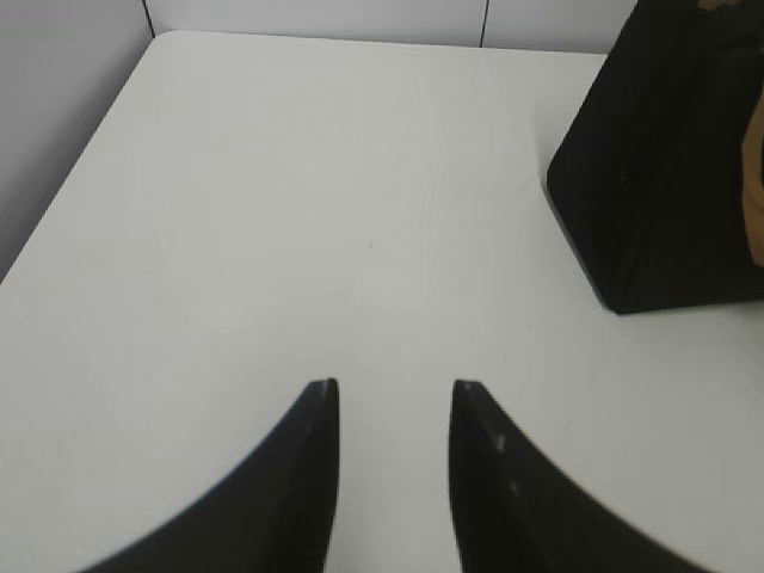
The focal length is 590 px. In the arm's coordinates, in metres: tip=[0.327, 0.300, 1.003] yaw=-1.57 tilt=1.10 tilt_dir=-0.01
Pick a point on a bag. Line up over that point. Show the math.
Bag: pixel (669, 179)
Where the gripper would land: below the image
Gap right in the image ≈ 0.177 m
Gap up in the image ≈ 0.236 m
Image right, in the arm's axes = (cos(yaw), sin(yaw)) = (cos(-1.57), sin(-1.57)) = (0.001, -1.000)
Image up, in the arm's axes = (-sin(yaw), cos(yaw)) = (1.000, 0.001)
Move = gap right × image right + gap up × image up = 0.177 × (0.001, -1.000) + 0.236 × (1.000, 0.001) = (0.236, -0.177) m
Goal = tip + move = (0.327, 0.300) + (0.236, -0.177) = (0.563, 0.123) m
Distance to move = √(0.236² + (-0.177)²) = 0.295 m
Lined up already (within 0.02 m)? 0.295 ≥ 0.02, so no
